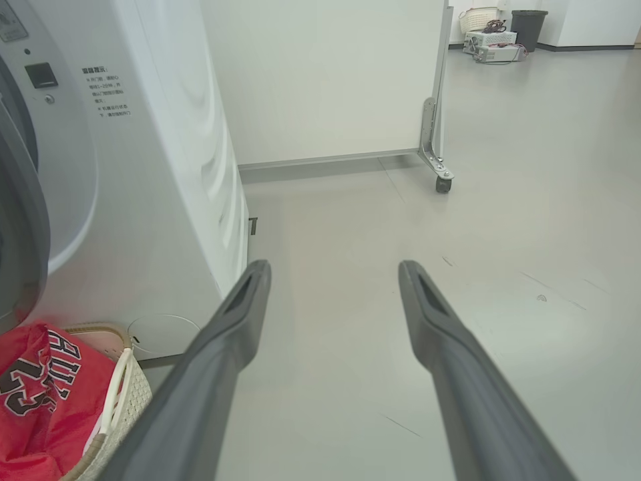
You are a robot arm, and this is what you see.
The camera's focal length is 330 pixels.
Kindly provide the distance between the washing machine near x=161, y=200 and the basket near x=94, y=329.
A: 0.93 metres B: 0.24 metres C: 0.47 metres
B: 0.24 metres
I want to know how far the clothes near x=35, y=401 is from the camera.
A: 0.41 metres B: 0.09 metres C: 0.25 metres D: 0.15 metres
A: 0.41 metres
Looking at this photo, what's the depth of the basket near x=94, y=329?
A: 0.22 metres B: 0.45 metres
B: 0.45 metres
Along the viewing direction, how far away is the spot at pixel x=7, y=137?
A: 0.12 metres B: 0.22 metres
B: 0.22 metres
Is the separation between the dark bin near x=525, y=27 and the camera under 5 metres?
A: No B: Yes
B: Yes
whats closer to the camera the door near x=21, y=200 or the washing machine near x=161, y=200
A: the washing machine B: the door
B: the door
